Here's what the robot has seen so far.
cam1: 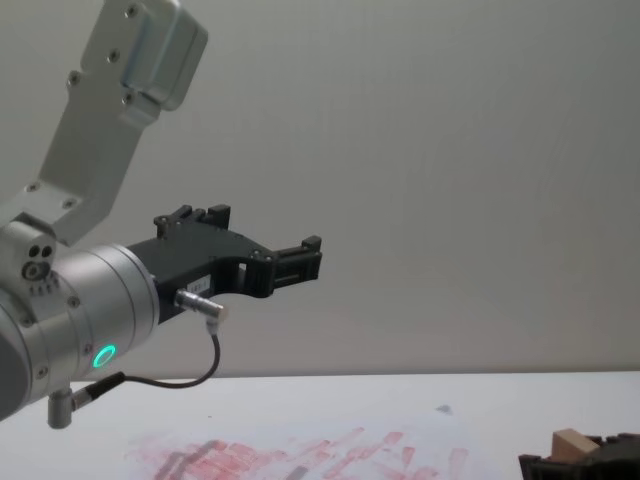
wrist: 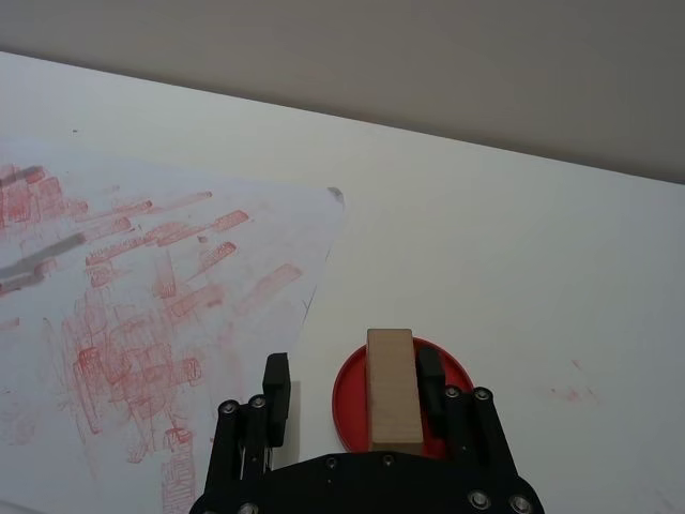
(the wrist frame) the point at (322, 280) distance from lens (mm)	237
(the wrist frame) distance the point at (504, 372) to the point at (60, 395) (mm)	215
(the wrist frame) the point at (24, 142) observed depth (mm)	299
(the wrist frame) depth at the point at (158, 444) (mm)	188
